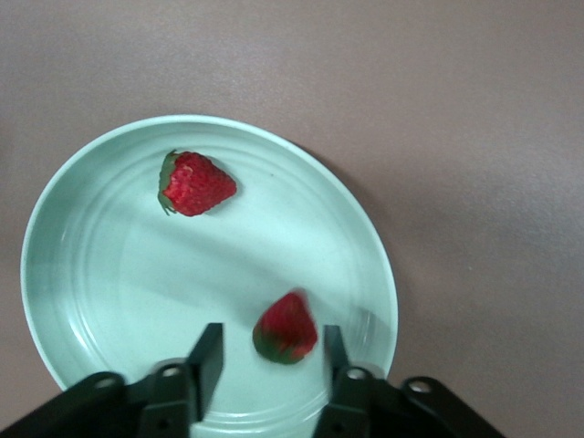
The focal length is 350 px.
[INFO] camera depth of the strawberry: 7.0 inches
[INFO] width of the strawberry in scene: 1.4 inches
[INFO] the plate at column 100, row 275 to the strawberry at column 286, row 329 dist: 4.4 inches
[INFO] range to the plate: 8.0 inches
